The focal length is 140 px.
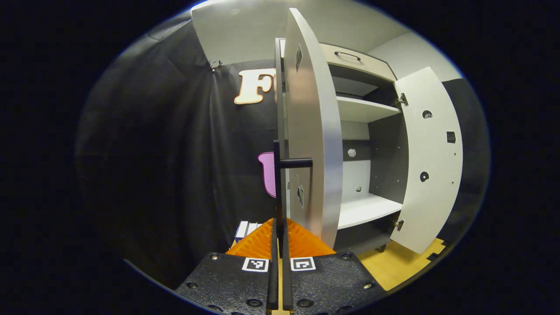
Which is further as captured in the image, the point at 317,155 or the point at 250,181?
the point at 250,181

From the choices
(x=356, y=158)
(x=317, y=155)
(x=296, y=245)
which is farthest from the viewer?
(x=356, y=158)

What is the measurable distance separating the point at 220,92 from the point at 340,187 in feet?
2.835

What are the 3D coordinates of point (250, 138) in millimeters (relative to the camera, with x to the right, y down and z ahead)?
(-159, -130, 735)

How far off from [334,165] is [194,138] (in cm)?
67.1

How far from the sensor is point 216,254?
0.200 feet

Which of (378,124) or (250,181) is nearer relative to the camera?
(378,124)

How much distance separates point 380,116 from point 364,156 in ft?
0.816

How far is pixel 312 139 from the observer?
12.9cm

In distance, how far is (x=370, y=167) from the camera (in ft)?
2.070

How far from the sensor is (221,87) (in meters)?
0.691

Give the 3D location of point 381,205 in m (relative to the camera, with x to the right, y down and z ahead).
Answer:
(0.431, 0.219, 0.444)

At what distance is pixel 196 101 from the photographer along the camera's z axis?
578mm

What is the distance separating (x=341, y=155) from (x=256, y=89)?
0.794 m

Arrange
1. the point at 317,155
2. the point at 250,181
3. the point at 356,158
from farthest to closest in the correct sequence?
1. the point at 250,181
2. the point at 356,158
3. the point at 317,155

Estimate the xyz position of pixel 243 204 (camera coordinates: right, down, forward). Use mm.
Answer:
(-210, 297, 757)

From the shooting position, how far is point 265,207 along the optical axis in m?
0.773

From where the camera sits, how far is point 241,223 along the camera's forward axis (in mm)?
528

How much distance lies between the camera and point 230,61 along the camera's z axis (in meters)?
0.679

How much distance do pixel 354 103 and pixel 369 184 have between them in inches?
20.59

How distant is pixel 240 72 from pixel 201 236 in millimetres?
1075

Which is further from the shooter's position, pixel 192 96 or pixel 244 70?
pixel 244 70

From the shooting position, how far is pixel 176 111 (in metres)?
0.434
